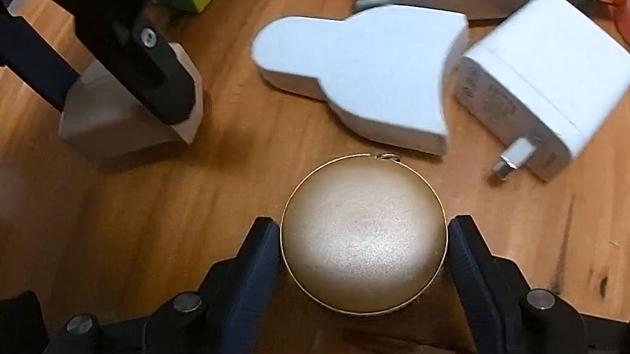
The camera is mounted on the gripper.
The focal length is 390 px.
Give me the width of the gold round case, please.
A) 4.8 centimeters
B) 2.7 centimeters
A
